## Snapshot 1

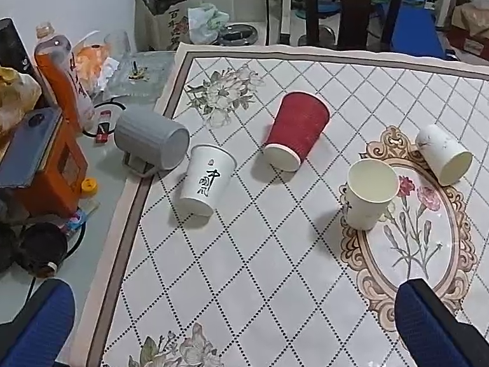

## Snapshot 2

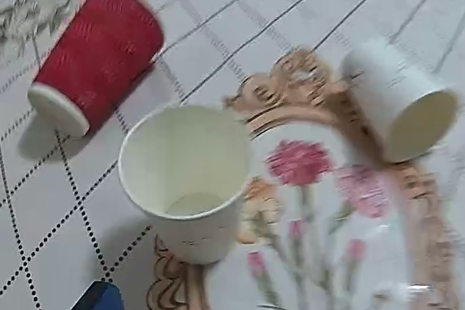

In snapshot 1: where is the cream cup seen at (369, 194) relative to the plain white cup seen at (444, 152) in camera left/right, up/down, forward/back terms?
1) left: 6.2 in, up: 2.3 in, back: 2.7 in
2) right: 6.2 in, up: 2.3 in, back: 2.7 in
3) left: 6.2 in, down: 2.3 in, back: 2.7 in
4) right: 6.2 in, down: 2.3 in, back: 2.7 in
3

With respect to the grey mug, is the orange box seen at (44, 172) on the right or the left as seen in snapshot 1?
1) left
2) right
1

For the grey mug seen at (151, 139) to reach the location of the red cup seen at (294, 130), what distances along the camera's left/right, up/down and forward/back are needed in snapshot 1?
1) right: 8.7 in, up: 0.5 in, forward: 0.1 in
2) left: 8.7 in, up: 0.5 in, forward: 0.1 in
1

